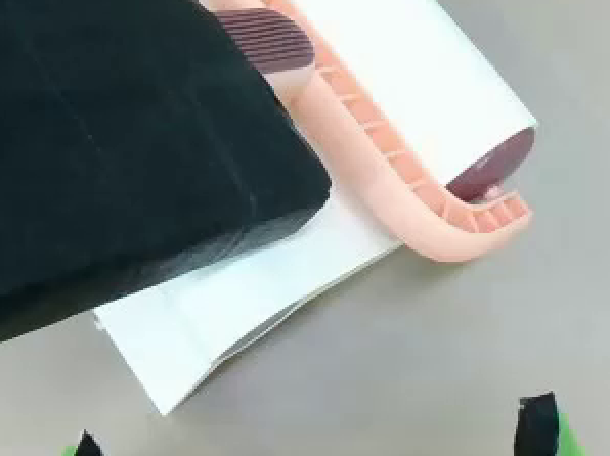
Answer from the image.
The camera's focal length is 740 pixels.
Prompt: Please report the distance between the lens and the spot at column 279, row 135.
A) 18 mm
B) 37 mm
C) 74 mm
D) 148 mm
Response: D) 148 mm

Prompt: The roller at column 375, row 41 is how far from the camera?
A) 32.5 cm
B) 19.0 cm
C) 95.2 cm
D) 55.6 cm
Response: B) 19.0 cm

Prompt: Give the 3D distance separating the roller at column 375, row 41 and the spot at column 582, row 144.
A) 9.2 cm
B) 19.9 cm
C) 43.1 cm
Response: A) 9.2 cm

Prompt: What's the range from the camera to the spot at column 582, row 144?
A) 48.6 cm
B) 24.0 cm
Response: B) 24.0 cm

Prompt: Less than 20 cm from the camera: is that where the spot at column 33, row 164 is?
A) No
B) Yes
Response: B) Yes

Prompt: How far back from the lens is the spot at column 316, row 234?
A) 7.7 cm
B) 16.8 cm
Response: B) 16.8 cm

